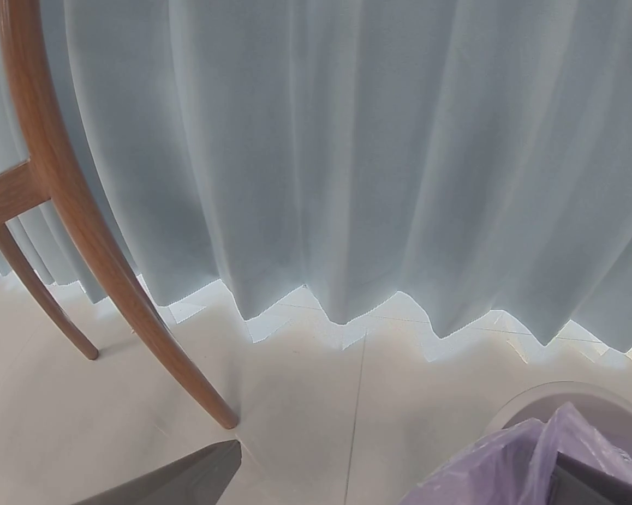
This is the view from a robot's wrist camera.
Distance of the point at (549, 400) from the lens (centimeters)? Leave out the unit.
15.2
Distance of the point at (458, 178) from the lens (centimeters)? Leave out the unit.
34.8
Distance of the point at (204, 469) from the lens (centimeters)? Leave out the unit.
6.9
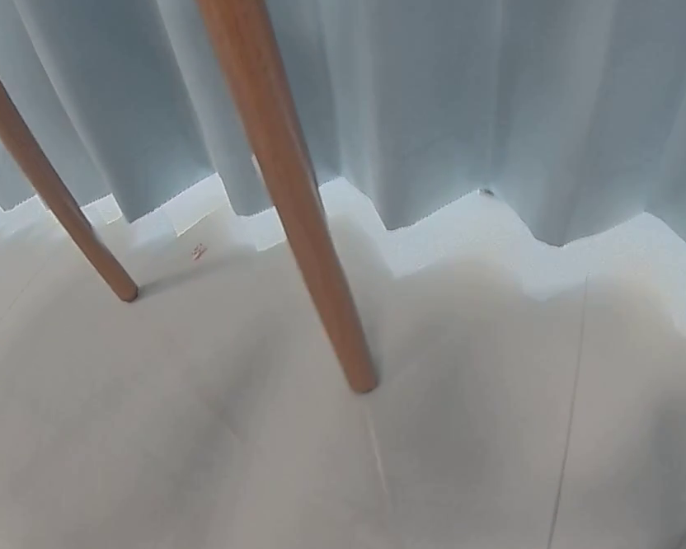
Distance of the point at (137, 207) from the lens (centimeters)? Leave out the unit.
61.4
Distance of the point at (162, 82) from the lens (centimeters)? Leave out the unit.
53.3
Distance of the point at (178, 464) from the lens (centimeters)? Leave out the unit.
35.8
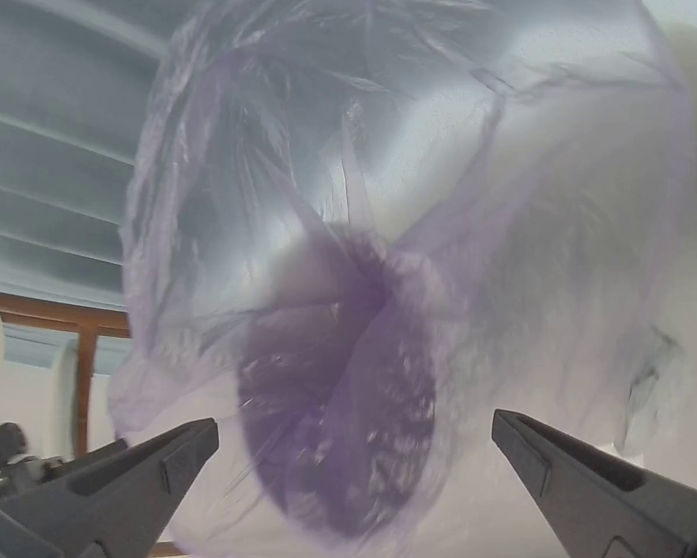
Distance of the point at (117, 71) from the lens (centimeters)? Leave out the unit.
29.0
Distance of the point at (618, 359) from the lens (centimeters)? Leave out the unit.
21.9
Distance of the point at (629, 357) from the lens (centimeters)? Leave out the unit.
20.9
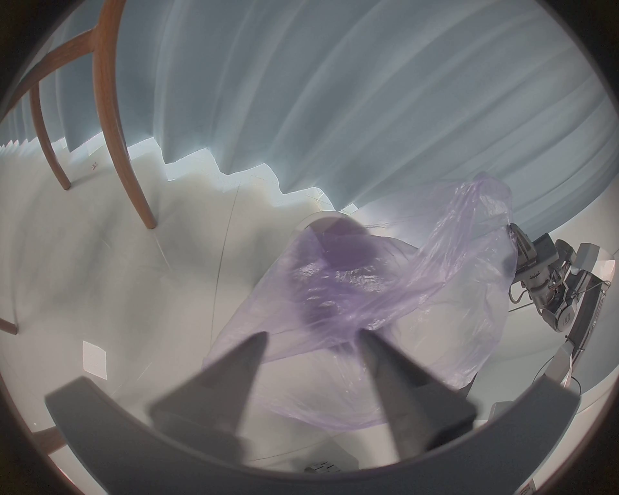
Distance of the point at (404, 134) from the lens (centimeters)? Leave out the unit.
35.6
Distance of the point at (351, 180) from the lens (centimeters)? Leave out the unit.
51.9
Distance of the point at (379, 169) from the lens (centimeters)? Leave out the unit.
44.7
